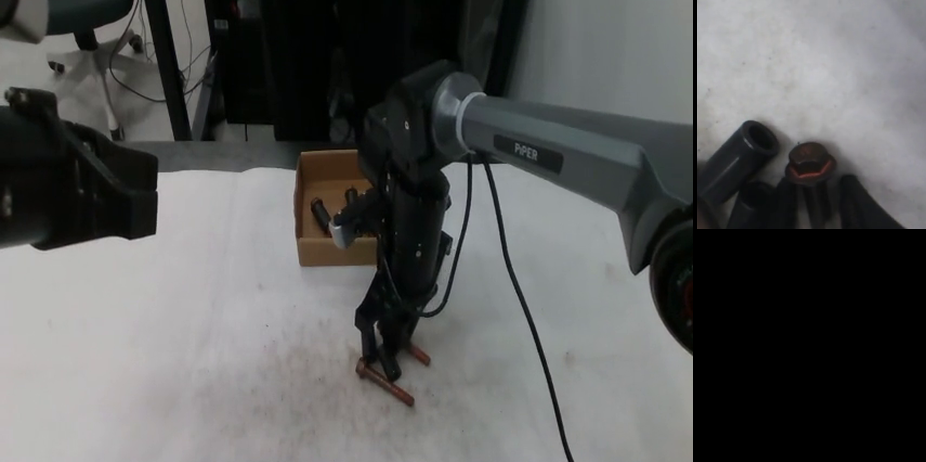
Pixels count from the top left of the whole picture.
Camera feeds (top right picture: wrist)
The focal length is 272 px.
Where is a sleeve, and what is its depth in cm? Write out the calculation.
Pixel: (738, 158)
Endpoints: (701, 197), (769, 129)
Apparent span = sqrt((769 - 701)**2 + (197 - 129)**2) = 96 px
Actual span ~ 3.8 cm
Depth = focal length * actual span / apparent span = 272 * 3.8 / 96 = 10.8 cm
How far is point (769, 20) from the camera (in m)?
0.096
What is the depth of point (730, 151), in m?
0.101
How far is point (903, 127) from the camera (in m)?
0.105
